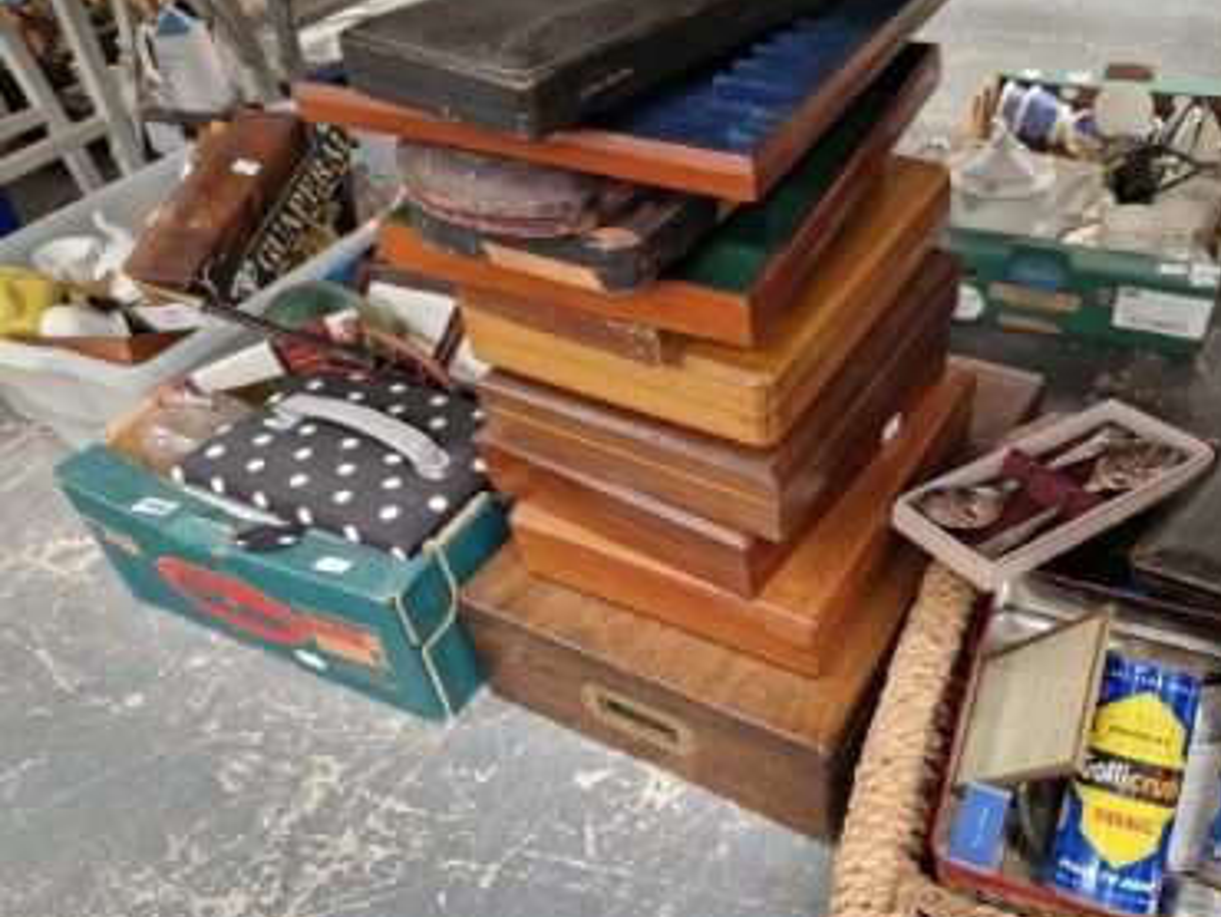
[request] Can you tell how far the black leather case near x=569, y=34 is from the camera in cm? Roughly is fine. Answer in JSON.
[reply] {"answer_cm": 66}
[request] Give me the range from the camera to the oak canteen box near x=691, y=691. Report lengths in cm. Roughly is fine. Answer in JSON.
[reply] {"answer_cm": 94}
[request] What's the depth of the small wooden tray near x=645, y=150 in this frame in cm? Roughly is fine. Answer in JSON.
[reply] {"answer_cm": 68}
